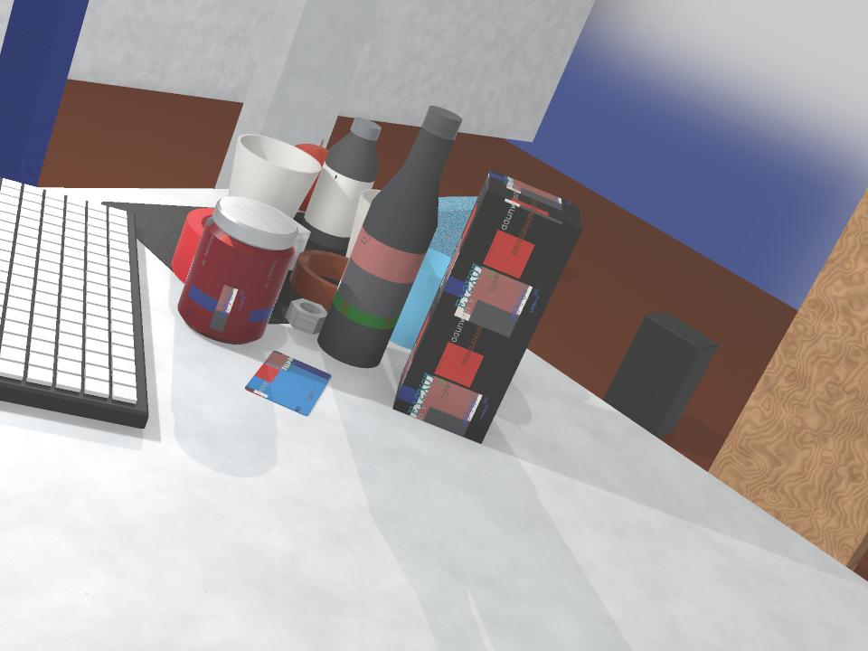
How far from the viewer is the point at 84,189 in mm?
1161

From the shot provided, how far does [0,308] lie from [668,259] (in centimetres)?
470.5

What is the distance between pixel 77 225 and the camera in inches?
40.74

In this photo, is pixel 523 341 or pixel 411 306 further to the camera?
pixel 411 306

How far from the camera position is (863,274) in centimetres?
270.2

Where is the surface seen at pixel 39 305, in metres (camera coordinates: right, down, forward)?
(-0.293, -0.015, 0.883)

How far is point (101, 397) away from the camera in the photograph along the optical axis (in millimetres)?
809

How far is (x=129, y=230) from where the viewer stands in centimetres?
107.8

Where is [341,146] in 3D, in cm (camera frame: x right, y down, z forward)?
(-9.7, -18.8, 124.9)

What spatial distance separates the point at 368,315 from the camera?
3.351ft

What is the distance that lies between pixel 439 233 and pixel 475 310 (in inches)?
97.90

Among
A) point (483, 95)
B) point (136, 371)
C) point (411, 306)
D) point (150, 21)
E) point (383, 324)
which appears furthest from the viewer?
point (483, 95)

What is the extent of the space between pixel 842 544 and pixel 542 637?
220.8 centimetres

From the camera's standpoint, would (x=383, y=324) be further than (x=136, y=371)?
Yes

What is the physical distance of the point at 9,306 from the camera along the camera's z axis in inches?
34.03

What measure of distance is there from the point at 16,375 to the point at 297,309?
316mm

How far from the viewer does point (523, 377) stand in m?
1.17
